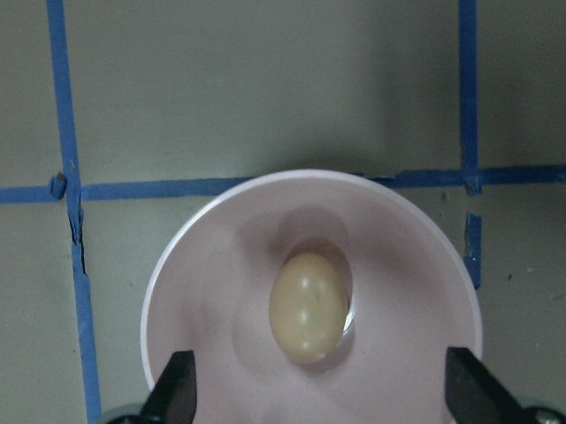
To approach the pink bowl located at [413, 305], should a gripper at the image's centre head left or right in the picture?

right

Compared with the spot now at the image centre, does the pink bowl located at [413, 305] slip out of the picture earlier or later when the camera turns left?

earlier

